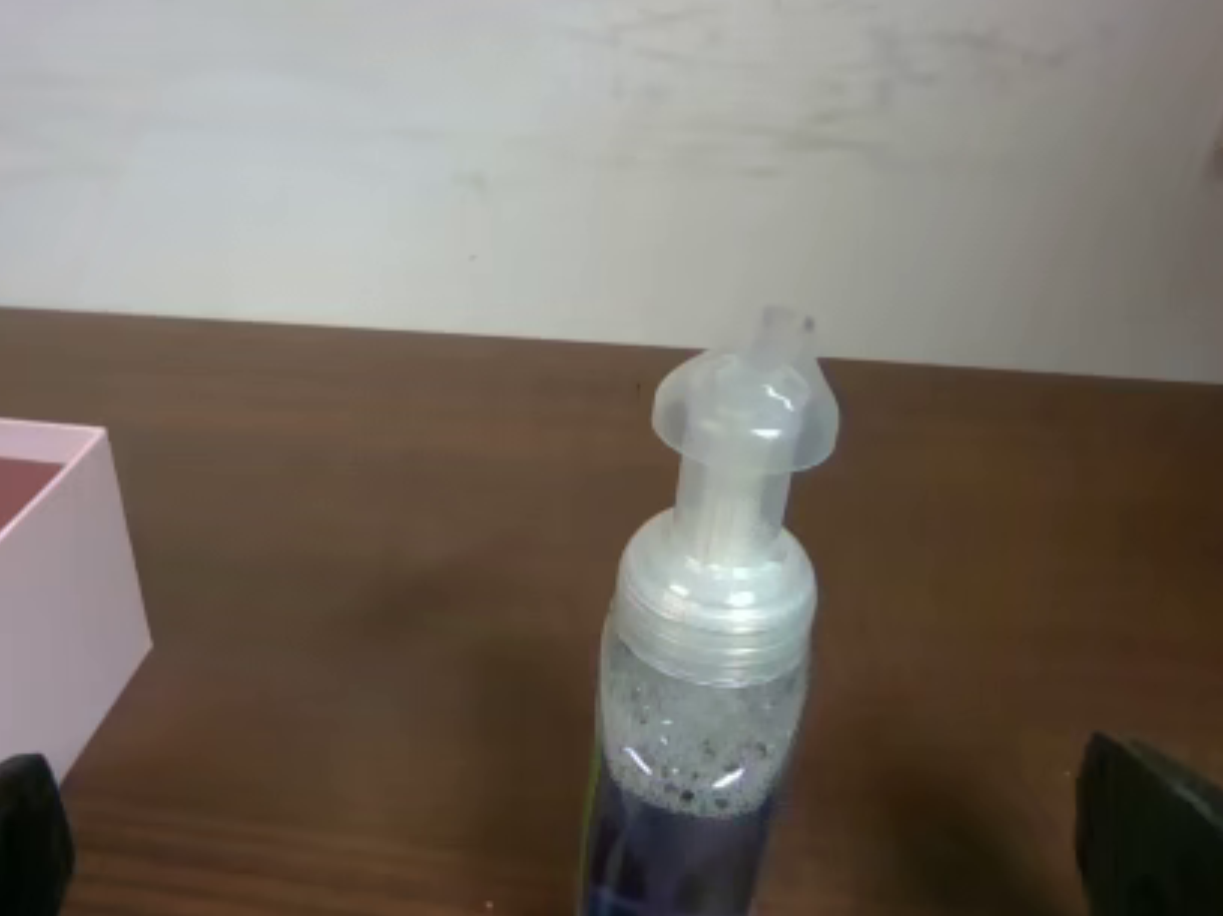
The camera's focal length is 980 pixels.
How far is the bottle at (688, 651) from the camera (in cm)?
19.7
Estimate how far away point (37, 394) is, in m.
0.539
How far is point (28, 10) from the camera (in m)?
0.556
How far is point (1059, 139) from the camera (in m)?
0.549
